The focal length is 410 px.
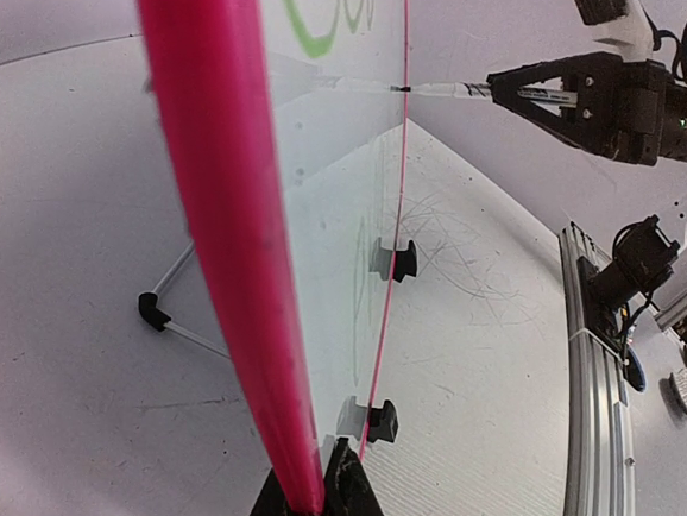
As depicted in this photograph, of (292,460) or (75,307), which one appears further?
(75,307)

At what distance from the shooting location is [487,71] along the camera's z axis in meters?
0.62

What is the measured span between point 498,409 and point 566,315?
24.7 centimetres

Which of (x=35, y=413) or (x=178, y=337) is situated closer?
(x=35, y=413)

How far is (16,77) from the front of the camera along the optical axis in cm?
29.3

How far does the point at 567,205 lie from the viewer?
2.192 ft

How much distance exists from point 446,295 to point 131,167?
0.31m

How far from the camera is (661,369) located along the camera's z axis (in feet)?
1.80

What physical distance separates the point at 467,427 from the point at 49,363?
0.937ft

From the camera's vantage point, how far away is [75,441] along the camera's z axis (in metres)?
0.15

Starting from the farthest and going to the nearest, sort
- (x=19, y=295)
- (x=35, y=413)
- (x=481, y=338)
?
1. (x=481, y=338)
2. (x=19, y=295)
3. (x=35, y=413)

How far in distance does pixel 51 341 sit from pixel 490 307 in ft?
1.27

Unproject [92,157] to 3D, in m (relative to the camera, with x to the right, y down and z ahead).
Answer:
(-0.205, -0.083, 0.280)

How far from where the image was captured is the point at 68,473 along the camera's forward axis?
0.14m

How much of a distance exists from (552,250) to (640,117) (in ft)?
1.52

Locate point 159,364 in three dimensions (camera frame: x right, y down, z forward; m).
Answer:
(-0.103, 0.060, 0.206)

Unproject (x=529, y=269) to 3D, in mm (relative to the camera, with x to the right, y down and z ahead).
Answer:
(256, 15, 518)

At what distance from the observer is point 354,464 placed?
0.277 ft

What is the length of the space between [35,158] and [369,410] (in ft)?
1.02

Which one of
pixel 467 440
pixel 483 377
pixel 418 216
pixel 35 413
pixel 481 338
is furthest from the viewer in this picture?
pixel 418 216

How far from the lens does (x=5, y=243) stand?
0.20m

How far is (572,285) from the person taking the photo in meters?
0.54

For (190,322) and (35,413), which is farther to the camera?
(190,322)
